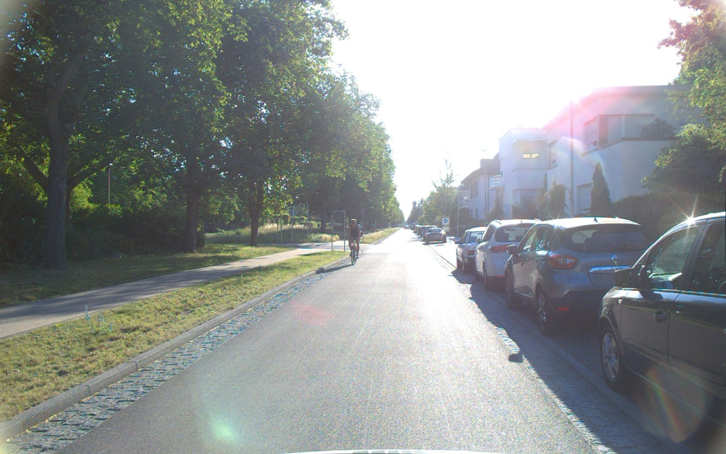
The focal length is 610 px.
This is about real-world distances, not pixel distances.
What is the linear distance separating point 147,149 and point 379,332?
64.7ft

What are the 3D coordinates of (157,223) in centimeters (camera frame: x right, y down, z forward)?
(-840, 2, 2422)

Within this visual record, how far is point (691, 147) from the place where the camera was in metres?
15.7

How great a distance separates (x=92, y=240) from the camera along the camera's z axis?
20.3 m

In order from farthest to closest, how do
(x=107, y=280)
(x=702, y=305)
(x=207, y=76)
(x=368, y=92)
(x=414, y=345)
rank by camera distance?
(x=368, y=92) > (x=207, y=76) > (x=107, y=280) > (x=414, y=345) > (x=702, y=305)

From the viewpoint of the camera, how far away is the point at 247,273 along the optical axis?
1730 cm

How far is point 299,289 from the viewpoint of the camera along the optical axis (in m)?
14.5

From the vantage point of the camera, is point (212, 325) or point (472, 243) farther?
point (472, 243)

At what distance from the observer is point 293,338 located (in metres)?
8.16

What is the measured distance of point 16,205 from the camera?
15.8 m

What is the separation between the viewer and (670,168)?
59.1ft

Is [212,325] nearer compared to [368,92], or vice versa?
[212,325]

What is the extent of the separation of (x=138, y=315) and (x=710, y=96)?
10.7 metres

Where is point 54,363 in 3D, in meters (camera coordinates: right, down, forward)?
(-3.35, 1.42, 6.50)

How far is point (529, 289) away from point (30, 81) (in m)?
14.3

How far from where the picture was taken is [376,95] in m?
33.3

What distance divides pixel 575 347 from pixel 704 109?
551 centimetres

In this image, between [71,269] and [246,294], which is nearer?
[246,294]

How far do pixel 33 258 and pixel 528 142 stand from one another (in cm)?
4479

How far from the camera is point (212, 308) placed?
426 inches

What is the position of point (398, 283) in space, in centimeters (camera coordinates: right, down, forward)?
(74, 142, 1515)

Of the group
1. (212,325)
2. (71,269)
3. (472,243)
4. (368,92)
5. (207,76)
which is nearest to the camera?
(212,325)

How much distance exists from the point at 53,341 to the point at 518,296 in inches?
291
